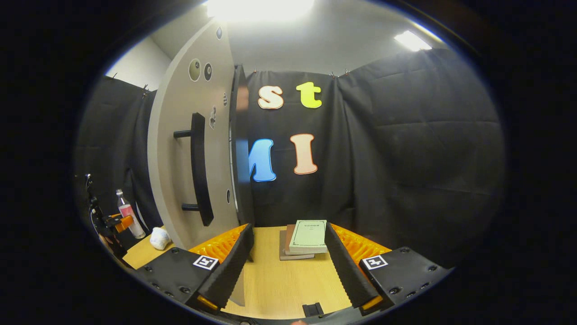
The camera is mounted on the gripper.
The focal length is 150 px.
Prompt: Is the distance from the camera to the spot at pixel (323, 113) smaller than the distance from the camera to the spot at pixel (375, 225)? Answer yes or no.
Response: No

Prompt: What depth does the camera see the spot at pixel (249, 62) at?
Response: 33.3 in

Prompt: So how far away from us is the spot at pixel (166, 164) in this picture?
Response: 3.9 in

Prompt: camera to the spot at pixel (398, 197) distance pls
Response: 21.9 in

